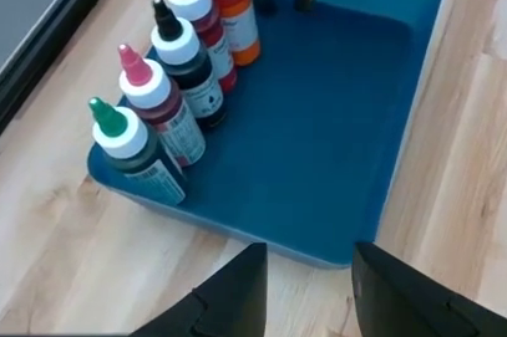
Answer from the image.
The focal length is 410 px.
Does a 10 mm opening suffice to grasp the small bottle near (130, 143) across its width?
No.
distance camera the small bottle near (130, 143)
It's roughly 22.8 cm from the lens.
